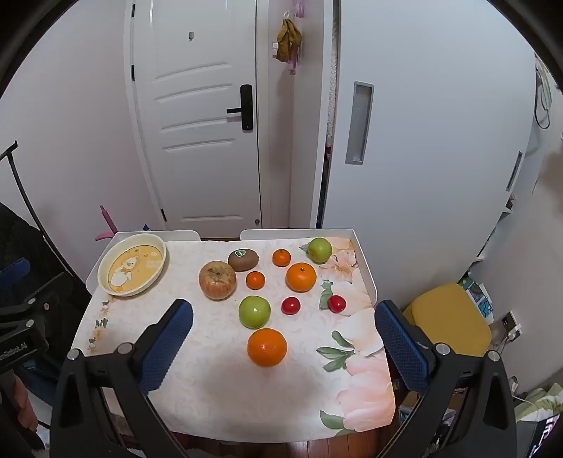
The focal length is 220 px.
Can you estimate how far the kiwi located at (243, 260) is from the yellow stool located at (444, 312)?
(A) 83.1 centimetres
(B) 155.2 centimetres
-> A
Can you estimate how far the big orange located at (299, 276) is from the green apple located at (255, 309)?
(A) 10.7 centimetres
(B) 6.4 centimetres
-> A
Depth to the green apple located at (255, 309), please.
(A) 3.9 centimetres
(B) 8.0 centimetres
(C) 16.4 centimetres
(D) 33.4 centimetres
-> D
